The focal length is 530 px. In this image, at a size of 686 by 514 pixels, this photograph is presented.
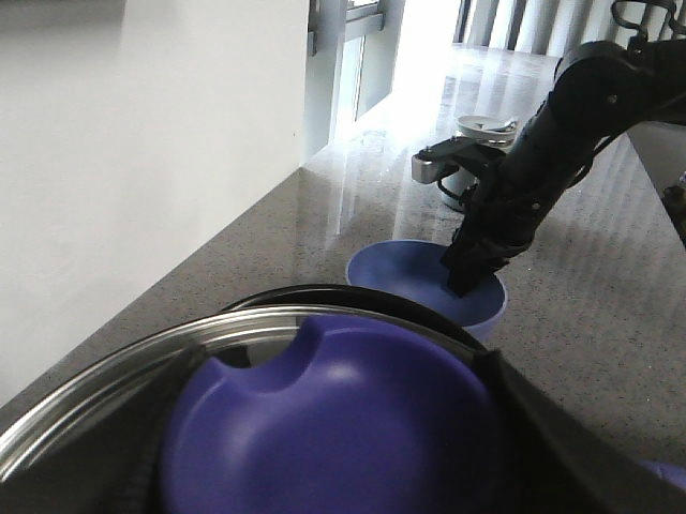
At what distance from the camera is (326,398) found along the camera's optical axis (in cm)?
9.2

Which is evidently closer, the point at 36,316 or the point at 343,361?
the point at 343,361

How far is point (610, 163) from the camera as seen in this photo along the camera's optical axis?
1033mm

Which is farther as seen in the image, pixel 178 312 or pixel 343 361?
pixel 178 312

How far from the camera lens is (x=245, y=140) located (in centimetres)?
64.2

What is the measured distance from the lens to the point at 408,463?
0.291 ft

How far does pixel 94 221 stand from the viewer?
0.43 meters

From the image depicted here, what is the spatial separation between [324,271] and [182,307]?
0.16 metres

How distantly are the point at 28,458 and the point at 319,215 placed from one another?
1.832ft

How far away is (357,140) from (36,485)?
96.4cm

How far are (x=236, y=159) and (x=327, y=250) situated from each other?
0.15m

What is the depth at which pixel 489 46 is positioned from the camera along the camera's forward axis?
7.443ft

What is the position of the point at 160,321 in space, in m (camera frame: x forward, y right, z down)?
(0.488, -0.169, 0.079)

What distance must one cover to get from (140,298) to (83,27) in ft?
0.83

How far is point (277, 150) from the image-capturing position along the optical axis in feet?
2.44

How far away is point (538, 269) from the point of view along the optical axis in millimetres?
653

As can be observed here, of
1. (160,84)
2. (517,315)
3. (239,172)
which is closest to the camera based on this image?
(160,84)

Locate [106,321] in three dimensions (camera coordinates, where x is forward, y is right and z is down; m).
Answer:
(0.479, -0.213, 0.078)

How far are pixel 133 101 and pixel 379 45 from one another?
205.2 cm

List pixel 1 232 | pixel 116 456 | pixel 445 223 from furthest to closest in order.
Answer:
pixel 445 223
pixel 1 232
pixel 116 456

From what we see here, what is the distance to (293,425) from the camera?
3.49 inches

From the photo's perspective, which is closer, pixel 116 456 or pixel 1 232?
pixel 116 456

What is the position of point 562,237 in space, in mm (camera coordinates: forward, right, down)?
(735, 302, 2)
